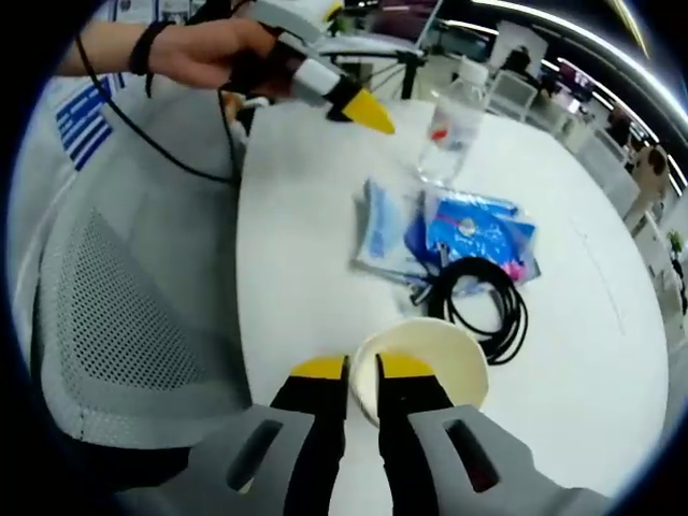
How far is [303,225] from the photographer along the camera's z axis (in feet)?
0.771

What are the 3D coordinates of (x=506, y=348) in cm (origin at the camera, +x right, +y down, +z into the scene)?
(14.1, 8.9, 16.2)

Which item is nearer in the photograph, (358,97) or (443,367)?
(443,367)

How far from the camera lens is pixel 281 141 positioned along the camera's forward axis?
328 millimetres

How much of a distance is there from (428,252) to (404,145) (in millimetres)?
226

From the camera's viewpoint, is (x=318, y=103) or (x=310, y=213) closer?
(x=318, y=103)

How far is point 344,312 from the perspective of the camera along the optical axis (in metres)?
0.188

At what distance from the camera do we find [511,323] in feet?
0.566

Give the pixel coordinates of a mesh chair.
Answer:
(118, 323)

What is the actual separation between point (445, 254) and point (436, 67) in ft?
15.730

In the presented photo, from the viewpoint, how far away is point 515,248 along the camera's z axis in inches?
8.27

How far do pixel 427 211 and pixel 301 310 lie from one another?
0.500 feet

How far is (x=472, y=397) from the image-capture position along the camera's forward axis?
3.58 inches

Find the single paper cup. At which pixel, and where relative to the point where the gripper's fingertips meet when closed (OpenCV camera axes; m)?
[458,367], offset (0.047, 0.010, -0.021)

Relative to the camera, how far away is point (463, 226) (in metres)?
0.219

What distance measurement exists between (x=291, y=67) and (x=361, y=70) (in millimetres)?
1968

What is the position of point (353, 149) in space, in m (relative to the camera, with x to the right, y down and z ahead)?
(-0.002, -0.155, 0.322)

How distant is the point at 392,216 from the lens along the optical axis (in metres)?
0.235

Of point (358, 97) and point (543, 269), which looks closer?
point (358, 97)
